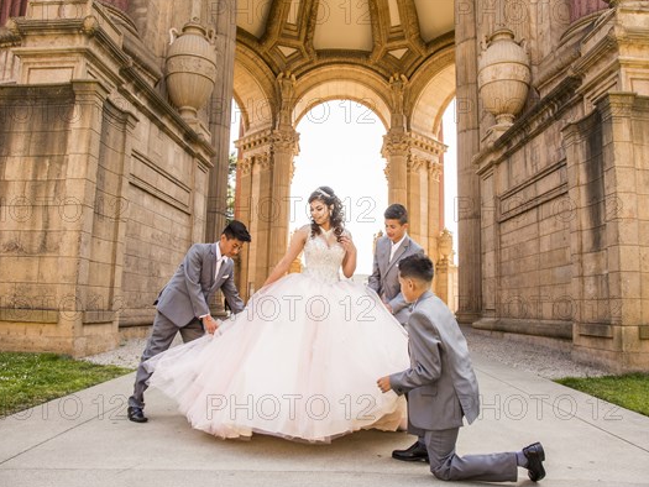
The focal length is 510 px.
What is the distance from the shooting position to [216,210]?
16.5 meters

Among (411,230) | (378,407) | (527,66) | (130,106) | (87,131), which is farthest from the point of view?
(411,230)

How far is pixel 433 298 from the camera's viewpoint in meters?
3.18

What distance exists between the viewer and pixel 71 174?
24.3 feet

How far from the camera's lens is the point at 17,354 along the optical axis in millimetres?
6873

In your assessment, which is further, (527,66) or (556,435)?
(527,66)

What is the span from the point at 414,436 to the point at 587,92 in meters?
7.36

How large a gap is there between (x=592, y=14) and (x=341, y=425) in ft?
37.2

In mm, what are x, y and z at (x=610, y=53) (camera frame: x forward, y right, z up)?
(7864, 4418, 2935)

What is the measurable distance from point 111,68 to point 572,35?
9645 mm

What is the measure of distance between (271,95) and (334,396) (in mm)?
30352

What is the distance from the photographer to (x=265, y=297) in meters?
4.02

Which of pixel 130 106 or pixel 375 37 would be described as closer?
pixel 130 106

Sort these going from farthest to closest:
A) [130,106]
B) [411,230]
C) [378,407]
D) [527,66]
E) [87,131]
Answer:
1. [411,230]
2. [527,66]
3. [130,106]
4. [87,131]
5. [378,407]

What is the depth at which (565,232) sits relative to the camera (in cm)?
948

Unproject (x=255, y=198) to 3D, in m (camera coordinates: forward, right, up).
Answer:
(31.98, -4.33, 2.83)

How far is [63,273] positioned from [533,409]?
6.24 metres

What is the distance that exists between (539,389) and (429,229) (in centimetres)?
2550

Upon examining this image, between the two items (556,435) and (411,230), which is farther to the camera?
(411,230)

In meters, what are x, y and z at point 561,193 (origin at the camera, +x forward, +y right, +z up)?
(9.58, 4.47, 0.94)

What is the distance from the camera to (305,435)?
3.32m

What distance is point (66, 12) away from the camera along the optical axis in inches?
324

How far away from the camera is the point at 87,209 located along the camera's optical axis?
7439 millimetres
